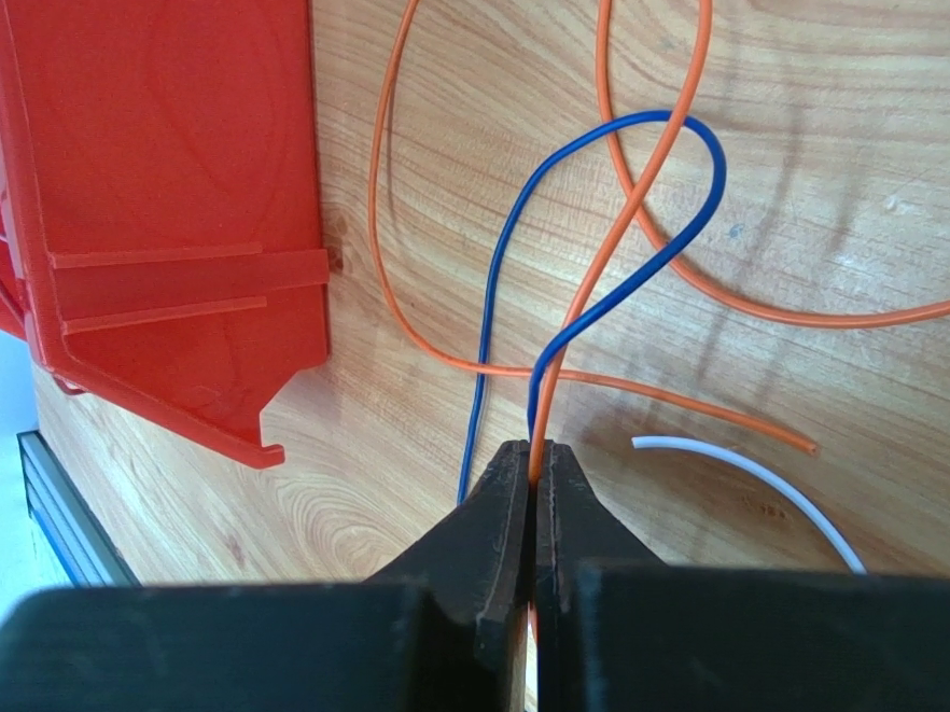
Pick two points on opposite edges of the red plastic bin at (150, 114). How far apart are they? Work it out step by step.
Physical span ≈ 7.6 cm
Opposite edges: (7, 239), (319, 215)
Span in the image = √((319 - 7)² + (239 - 215)²) = 313 px
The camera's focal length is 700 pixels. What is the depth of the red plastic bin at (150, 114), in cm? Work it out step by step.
Depth = focal length × physical span / span in the image = 700 × 7.6 / 313 = 17.0 cm
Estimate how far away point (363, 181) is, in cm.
18.9
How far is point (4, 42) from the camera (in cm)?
13.7
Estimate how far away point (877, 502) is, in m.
0.11
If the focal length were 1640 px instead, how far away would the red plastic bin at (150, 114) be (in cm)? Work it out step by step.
Depth = focal length × physical span / span in the image = 1640 × 7.6 / 313 = 39.8 cm
